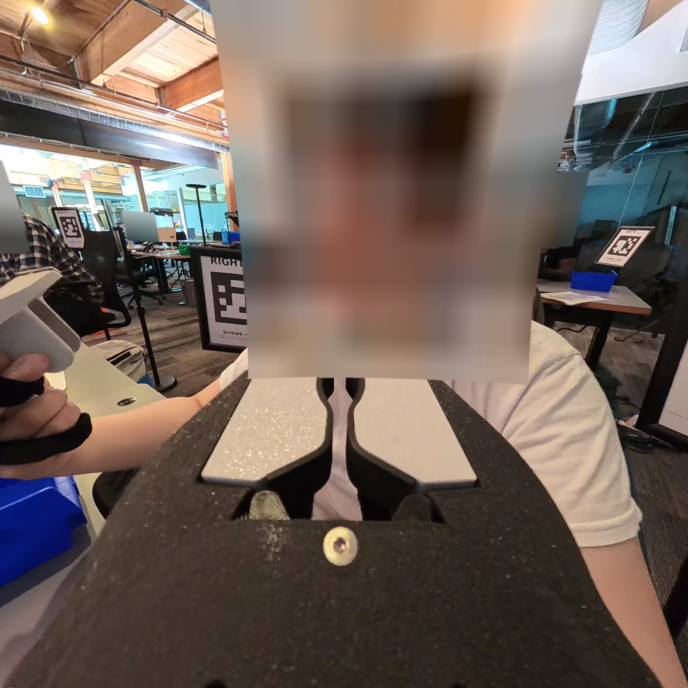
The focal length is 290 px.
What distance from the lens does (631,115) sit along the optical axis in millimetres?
3138

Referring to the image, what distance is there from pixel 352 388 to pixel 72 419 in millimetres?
266

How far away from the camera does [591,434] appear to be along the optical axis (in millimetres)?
243

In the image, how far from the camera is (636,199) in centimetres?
316.8

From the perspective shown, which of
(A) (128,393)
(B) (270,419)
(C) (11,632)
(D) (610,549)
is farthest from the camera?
(A) (128,393)

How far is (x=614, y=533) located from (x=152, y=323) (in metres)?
4.144

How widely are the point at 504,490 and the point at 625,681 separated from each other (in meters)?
0.027

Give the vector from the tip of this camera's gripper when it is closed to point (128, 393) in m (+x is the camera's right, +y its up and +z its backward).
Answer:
(-0.519, -0.127, -0.551)

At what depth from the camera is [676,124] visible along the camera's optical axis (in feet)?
9.570

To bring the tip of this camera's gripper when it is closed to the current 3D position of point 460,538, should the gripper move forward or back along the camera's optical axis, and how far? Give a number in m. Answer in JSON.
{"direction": "back", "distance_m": 0.093}

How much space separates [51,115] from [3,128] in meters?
0.638

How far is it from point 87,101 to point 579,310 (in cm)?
677.1

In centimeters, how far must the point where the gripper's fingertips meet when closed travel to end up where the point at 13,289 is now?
22.4

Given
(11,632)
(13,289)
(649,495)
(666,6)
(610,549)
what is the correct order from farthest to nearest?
(666,6) → (649,495) → (11,632) → (610,549) → (13,289)

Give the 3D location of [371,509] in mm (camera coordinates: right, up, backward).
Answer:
(36, -217, -380)

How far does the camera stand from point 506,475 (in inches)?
2.58

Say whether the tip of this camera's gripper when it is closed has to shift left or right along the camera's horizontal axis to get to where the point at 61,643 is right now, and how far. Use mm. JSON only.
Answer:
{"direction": "left", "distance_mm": 40}

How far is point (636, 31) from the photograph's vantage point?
2.679 metres

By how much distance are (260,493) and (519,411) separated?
0.277 metres

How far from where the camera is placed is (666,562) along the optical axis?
102.2 centimetres

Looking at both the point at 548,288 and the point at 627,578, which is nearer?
the point at 627,578

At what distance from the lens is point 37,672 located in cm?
3.9

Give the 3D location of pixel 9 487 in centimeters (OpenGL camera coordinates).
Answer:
(-50.1, -21.5, -43.3)

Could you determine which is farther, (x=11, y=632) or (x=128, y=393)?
(x=128, y=393)

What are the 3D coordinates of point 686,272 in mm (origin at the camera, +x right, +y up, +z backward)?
(534, 112, -450)

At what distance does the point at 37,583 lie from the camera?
1.042 ft

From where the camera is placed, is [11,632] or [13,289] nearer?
[13,289]
